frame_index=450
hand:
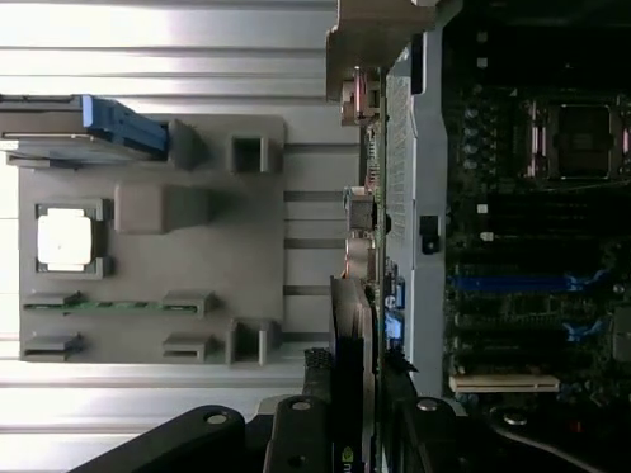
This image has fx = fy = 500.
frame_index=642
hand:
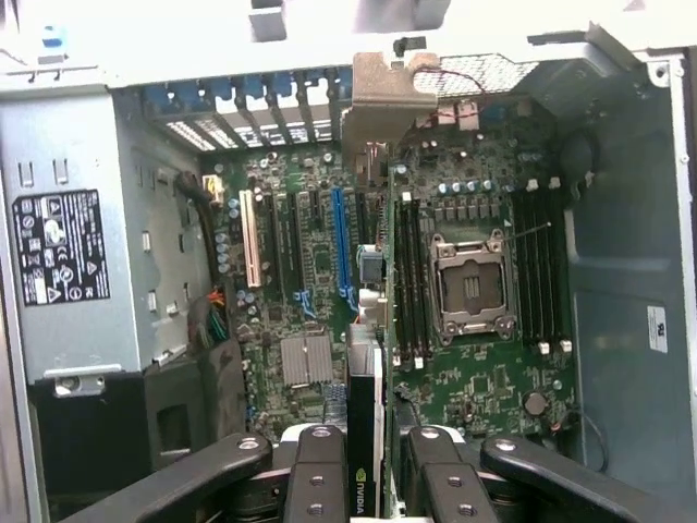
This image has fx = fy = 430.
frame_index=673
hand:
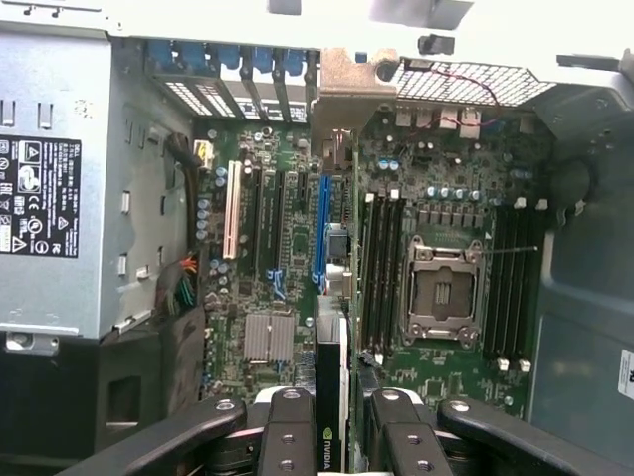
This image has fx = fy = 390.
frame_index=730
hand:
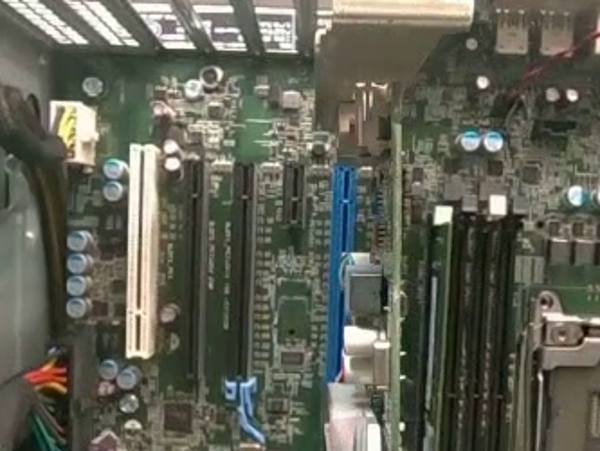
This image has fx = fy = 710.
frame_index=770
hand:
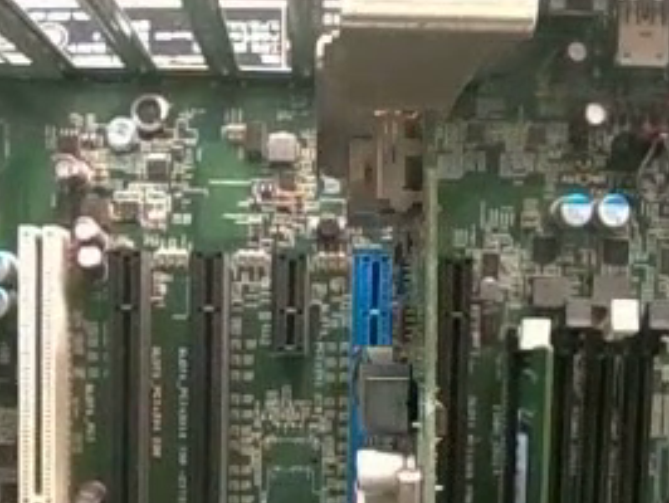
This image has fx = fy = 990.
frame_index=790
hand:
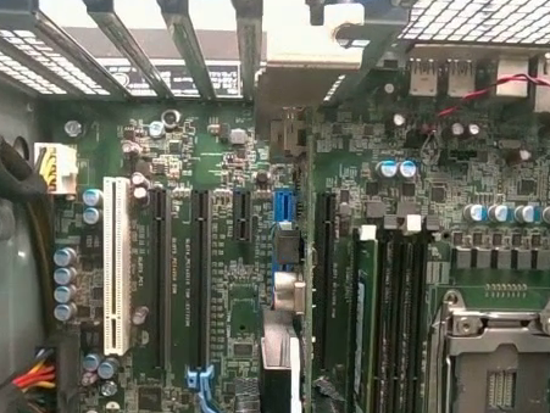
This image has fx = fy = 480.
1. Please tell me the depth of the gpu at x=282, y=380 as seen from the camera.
12.0 centimetres
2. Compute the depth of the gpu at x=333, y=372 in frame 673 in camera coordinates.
12.2 centimetres
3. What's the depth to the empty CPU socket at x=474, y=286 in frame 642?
39.4 centimetres
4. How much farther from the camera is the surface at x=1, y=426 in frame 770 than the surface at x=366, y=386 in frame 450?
11.7 centimetres
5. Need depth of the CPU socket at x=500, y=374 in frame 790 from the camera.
24.4 centimetres
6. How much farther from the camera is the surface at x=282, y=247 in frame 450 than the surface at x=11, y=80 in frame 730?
15.4 centimetres
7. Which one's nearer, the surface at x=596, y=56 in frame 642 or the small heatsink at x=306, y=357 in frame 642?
the surface at x=596, y=56 in frame 642
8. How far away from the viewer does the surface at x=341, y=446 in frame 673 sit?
11.9 centimetres
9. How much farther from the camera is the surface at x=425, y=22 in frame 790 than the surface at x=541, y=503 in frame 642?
9.6 centimetres
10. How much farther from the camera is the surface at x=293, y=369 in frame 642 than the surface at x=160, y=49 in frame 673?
15.5 centimetres
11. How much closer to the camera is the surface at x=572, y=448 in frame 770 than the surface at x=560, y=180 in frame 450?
14.4 centimetres
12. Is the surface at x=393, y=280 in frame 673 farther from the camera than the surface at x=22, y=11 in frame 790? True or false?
true
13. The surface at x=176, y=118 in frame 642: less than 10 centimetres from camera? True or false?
false
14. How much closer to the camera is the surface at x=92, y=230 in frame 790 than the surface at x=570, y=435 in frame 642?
16.7 centimetres
